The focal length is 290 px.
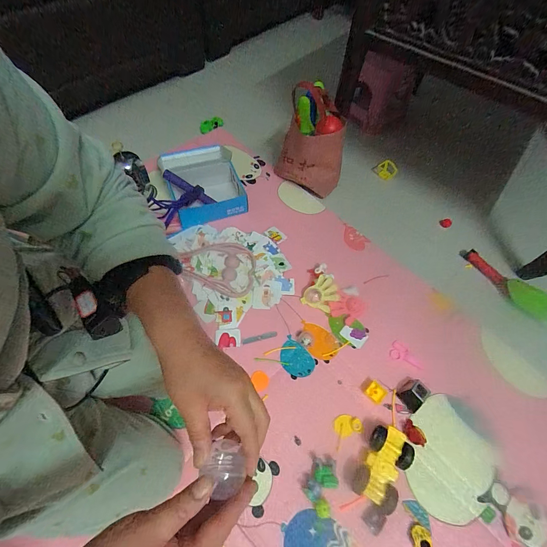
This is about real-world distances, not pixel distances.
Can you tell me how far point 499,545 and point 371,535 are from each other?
267mm

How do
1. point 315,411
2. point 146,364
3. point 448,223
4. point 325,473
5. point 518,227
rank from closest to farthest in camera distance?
point 146,364, point 325,473, point 315,411, point 518,227, point 448,223

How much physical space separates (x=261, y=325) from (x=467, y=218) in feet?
2.781

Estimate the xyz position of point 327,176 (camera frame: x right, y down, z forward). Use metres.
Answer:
(0.197, -0.354, 1.044)

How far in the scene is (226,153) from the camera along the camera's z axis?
1100 mm

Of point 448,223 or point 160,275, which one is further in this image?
point 448,223

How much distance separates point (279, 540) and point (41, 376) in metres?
0.557

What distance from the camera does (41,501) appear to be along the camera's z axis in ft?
1.179

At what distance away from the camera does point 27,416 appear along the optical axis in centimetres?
32.5

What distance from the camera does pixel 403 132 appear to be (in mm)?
1173

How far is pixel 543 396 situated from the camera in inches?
29.38

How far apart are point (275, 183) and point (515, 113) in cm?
76.5

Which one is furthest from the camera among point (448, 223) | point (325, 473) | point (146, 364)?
point (448, 223)

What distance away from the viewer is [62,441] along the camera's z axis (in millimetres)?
360

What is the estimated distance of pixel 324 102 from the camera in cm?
99.0

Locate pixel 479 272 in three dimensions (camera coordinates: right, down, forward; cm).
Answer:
(68.7, -0.4, 95.6)

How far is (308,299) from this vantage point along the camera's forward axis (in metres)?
0.835

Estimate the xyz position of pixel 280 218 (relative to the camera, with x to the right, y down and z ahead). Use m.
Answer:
(0.027, -0.198, 1.034)

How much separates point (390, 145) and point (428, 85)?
30.9 centimetres

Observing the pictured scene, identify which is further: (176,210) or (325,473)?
(176,210)

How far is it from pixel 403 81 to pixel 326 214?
51.7cm

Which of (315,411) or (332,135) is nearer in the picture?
(315,411)

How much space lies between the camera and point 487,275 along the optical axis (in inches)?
37.06
